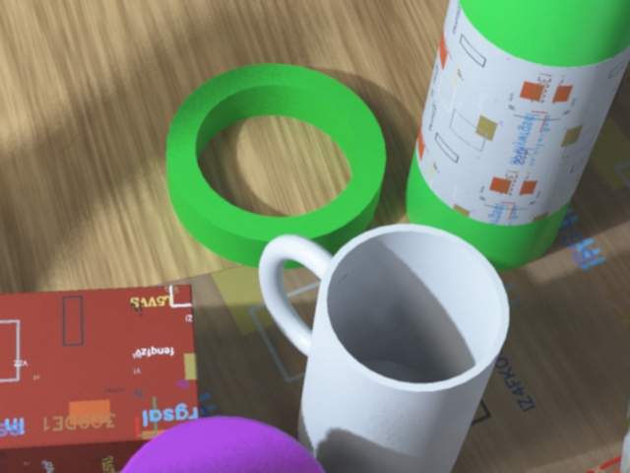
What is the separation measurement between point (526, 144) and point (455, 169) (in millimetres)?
43

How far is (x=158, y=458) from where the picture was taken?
489mm

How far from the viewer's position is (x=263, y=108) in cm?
69.1

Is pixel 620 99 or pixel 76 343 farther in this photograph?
pixel 620 99

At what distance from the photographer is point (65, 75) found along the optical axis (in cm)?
70.0

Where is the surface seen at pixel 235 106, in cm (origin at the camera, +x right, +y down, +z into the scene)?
(-3.8, -6.3, 68.2)

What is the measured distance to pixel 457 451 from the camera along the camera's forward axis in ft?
1.902

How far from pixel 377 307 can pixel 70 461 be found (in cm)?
14.1

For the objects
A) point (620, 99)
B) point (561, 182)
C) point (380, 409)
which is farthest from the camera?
point (620, 99)

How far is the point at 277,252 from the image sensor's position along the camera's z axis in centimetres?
55.6

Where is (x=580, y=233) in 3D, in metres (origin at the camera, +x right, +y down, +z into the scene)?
(0.127, -0.002, 0.674)

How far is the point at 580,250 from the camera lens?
0.669 meters

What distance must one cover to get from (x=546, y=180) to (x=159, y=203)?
0.184m

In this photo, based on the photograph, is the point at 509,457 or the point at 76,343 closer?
the point at 76,343

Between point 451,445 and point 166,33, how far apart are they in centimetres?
27.9

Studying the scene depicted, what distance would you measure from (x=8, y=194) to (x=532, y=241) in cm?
24.5

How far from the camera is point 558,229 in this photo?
66.3cm

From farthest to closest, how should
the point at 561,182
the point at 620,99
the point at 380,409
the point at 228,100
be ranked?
the point at 620,99, the point at 228,100, the point at 561,182, the point at 380,409

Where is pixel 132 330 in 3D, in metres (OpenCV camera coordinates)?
(-0.071, 0.037, 0.545)

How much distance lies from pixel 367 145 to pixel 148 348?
172 millimetres

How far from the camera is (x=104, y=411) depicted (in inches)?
20.72

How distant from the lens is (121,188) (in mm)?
666
